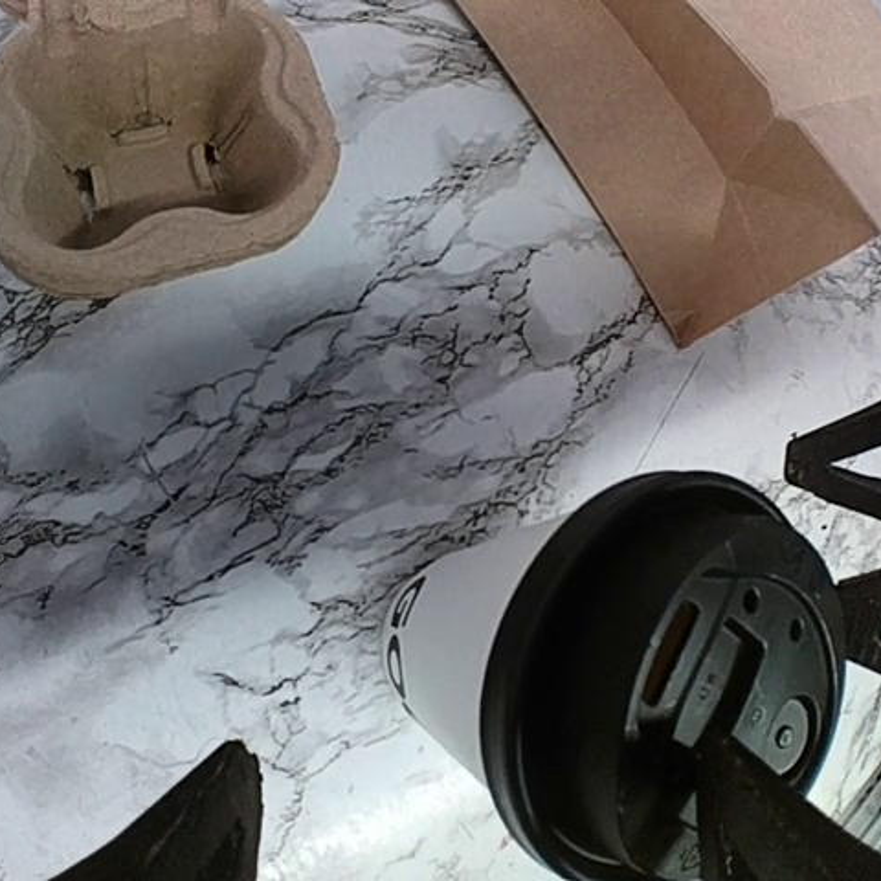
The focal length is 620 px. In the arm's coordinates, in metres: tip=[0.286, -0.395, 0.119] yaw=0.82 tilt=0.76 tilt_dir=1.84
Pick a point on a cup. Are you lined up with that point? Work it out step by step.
Cup: pixel (575, 650)
Spot straight below the gripper: (476, 775)
Error right in the image: about 0.013 m
Error up in the image: about 0.021 m
Image right, in the arm's axes = (cos(yaw), sin(yaw)) = (cos(0.82), sin(0.82)) = (0.682, 0.731)
Image up, in the arm's axes = (-sin(yaw), cos(yaw)) = (-0.731, 0.682)
Move = error right * image right + error up * image up = 0.013 * (0.682, 0.731) + 0.021 * (-0.731, 0.682) = (-0.006, 0.024) m
Goal = tip + move = (0.286, -0.395) + (-0.006, 0.024) = (0.280, -0.371) m
Distance to move = sqrt((-0.006)^2 + 0.024^2) = 0.025 m
Lined up (within 0.02 m)? 0.025 >= 0.02, so no
